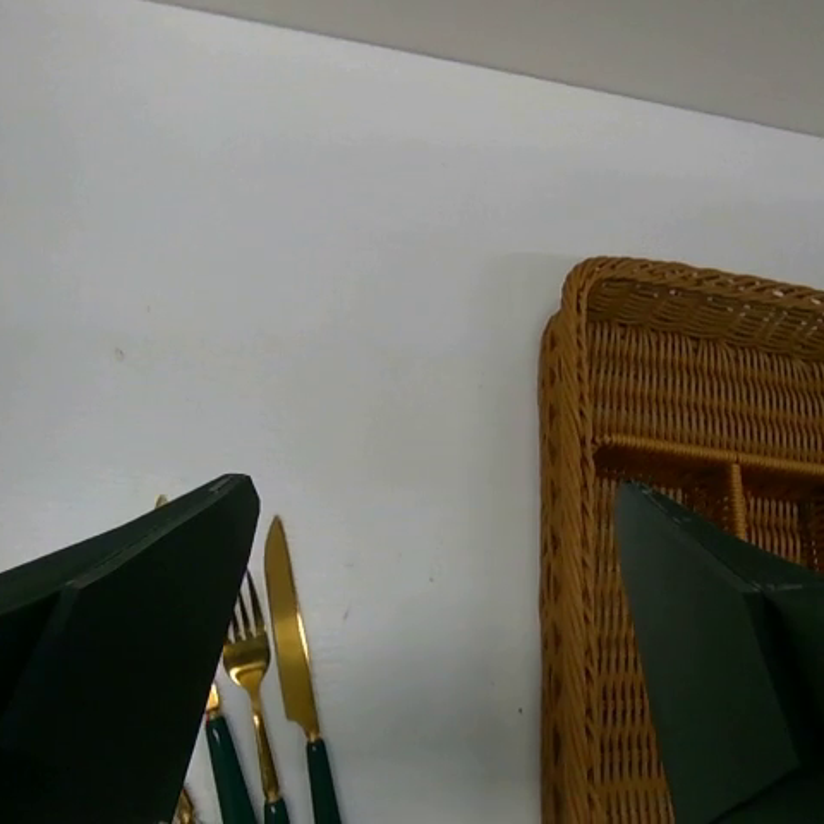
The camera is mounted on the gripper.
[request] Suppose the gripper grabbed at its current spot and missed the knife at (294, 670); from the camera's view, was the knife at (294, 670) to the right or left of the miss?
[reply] Left
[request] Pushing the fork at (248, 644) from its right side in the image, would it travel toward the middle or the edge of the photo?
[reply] The edge
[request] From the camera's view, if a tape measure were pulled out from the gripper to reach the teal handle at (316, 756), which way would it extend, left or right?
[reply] Left
